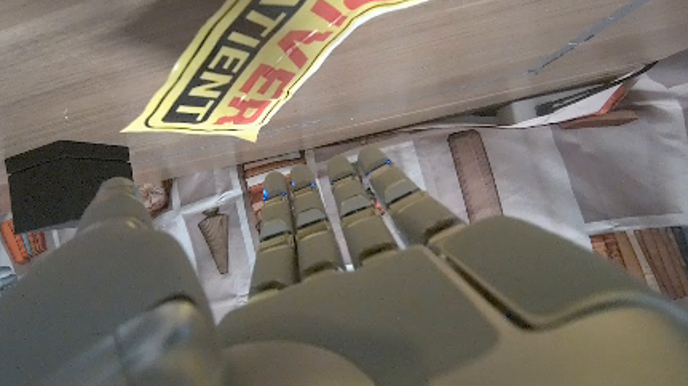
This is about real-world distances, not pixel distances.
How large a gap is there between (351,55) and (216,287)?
62.0 centimetres

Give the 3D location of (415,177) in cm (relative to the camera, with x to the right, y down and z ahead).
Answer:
(12.2, -2.6, 67.9)

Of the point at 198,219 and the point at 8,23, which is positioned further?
the point at 198,219

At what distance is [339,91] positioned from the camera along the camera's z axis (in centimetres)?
35.7

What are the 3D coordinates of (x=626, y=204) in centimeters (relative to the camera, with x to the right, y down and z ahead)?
(43.1, 1.6, 65.8)

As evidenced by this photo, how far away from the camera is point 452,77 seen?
15.95 inches

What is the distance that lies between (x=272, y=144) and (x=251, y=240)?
236mm

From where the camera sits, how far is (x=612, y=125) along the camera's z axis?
673 mm

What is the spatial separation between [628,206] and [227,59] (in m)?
0.703

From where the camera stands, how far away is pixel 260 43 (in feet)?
0.546

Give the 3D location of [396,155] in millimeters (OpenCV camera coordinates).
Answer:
(90, -64, 685)

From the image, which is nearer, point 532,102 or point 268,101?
point 268,101

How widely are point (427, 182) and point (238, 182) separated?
0.371 metres

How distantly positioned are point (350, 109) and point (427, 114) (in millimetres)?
206

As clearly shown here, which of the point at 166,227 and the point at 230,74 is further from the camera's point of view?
the point at 166,227

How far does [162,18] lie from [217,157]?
1.520 ft

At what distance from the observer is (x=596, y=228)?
0.635m

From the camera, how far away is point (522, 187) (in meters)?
0.648

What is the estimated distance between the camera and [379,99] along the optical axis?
17.11 inches

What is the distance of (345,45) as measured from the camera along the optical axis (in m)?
0.246

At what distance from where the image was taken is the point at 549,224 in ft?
2.096

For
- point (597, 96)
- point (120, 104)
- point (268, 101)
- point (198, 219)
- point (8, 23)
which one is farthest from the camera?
point (198, 219)

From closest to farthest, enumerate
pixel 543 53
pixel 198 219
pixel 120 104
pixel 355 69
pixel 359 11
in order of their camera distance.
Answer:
pixel 359 11 → pixel 120 104 → pixel 355 69 → pixel 543 53 → pixel 198 219
